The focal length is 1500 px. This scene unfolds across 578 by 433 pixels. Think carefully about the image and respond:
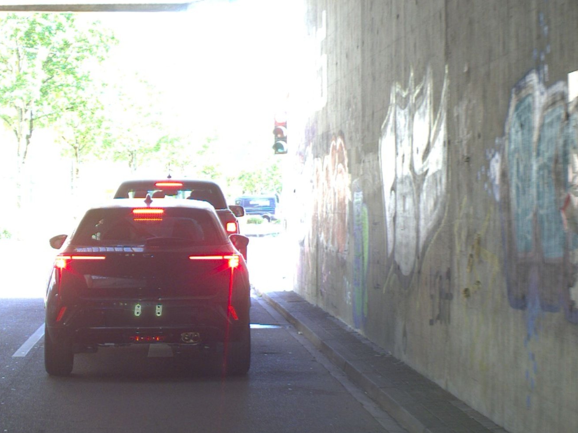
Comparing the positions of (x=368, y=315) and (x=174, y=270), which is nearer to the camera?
(x=174, y=270)

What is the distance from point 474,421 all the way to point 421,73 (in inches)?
153

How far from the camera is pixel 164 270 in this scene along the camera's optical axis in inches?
496

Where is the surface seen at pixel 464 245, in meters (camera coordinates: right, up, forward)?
(1.27, -0.21, 10.91)

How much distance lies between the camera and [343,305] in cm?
1871

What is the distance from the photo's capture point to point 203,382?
1272cm

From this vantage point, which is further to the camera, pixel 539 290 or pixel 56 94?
pixel 56 94

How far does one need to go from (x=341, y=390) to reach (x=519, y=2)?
4170 mm

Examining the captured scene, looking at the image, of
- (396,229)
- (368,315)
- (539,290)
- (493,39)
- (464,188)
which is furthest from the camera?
(368,315)

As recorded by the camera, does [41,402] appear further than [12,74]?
No

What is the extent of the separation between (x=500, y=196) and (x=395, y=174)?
4.66 meters

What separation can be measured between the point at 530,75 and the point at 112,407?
4242mm

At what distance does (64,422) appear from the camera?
1053 centimetres

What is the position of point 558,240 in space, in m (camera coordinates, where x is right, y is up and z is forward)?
(1.48, -0.13, 8.27)

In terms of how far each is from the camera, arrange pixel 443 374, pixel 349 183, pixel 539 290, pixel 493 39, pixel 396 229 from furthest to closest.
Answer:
pixel 349 183 > pixel 396 229 > pixel 443 374 > pixel 493 39 > pixel 539 290

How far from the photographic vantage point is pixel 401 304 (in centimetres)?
1390

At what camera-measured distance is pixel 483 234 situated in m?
10.3

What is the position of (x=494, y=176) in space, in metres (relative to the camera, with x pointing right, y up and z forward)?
(1.36, 0.27, 9.92)

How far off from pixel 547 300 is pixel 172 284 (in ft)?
15.3

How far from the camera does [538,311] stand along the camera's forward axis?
8663 mm

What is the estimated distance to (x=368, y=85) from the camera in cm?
1614

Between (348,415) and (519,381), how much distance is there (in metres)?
2.04

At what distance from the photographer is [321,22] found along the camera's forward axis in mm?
21297
